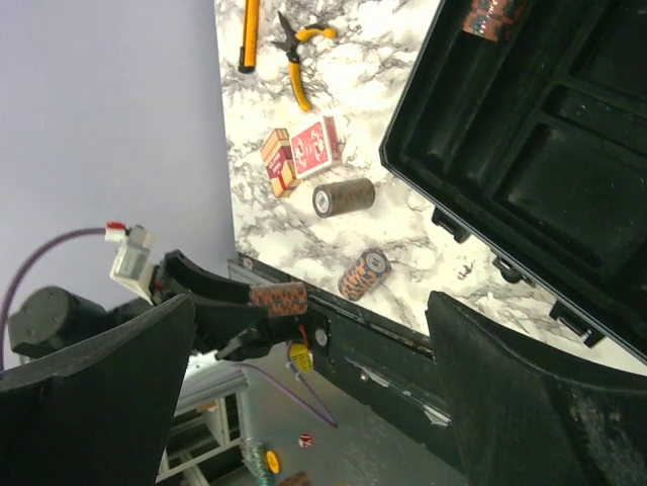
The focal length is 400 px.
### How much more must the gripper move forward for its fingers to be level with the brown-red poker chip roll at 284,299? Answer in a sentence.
The approach-axis offset between the TCP and the brown-red poker chip roll at 284,299 is 181 millimeters.

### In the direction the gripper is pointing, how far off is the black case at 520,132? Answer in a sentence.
In the pointing direction, the distance still to close between the jaws and the black case at 520,132 is 178 millimeters.

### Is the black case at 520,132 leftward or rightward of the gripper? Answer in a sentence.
The side of the gripper that the black case at 520,132 is on is the right.

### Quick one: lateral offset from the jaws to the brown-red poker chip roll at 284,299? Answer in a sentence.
The horizontal offset in the image from the tool tip to the brown-red poker chip roll at 284,299 is 44 millimeters to the left.

